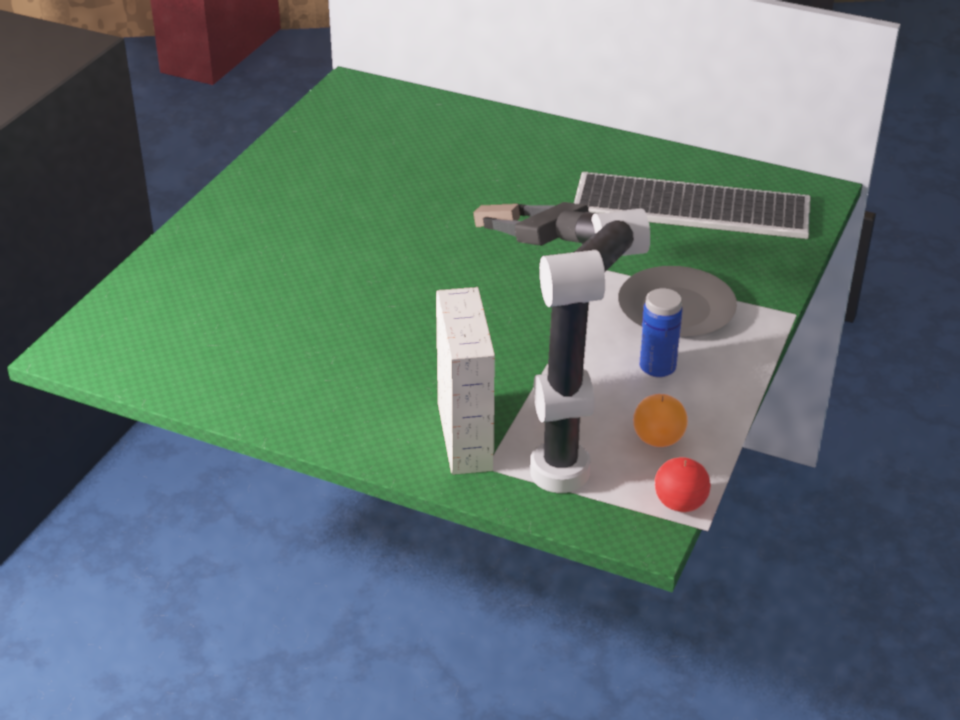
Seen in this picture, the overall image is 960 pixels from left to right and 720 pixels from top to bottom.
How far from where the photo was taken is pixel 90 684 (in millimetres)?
2971

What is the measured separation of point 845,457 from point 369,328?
4.414ft

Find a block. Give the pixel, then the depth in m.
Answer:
[497,213], 2.549 m

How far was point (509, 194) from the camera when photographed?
296.2 centimetres

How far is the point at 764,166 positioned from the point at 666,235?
323mm

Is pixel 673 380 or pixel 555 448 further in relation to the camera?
pixel 673 380

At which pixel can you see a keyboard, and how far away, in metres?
(698, 204), 2.907 metres

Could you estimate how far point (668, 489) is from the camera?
2.25 metres

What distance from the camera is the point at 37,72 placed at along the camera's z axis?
9.861ft

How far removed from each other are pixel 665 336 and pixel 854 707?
0.93 meters

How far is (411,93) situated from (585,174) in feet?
1.59

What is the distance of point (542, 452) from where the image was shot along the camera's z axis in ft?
7.67

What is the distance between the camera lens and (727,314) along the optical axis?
8.665 ft

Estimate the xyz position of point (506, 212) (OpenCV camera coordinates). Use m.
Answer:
(0.043, -0.241, 2.542)

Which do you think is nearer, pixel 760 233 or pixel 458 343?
pixel 458 343

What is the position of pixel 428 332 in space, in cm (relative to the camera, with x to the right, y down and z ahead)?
(-8.7, -4.6, 262.5)

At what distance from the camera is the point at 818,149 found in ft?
9.83

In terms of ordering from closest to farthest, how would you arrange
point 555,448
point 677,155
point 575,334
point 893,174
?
point 575,334, point 555,448, point 677,155, point 893,174

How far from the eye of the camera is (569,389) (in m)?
2.21
